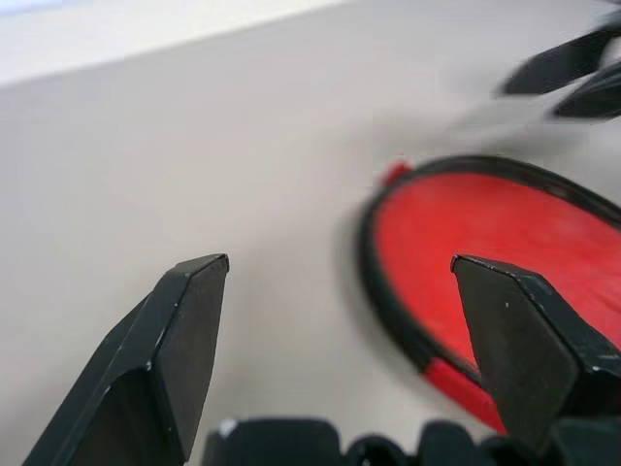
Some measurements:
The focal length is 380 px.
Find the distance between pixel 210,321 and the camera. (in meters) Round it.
It's roughly 0.09 m from the lens.
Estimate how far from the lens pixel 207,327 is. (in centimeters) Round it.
Close to 8 cm.
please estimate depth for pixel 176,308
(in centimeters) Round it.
Roughly 7 cm from the viewpoint.
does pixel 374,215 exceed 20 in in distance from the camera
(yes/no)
no
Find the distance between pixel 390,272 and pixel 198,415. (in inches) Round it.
approx 6 in
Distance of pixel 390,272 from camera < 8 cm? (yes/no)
no
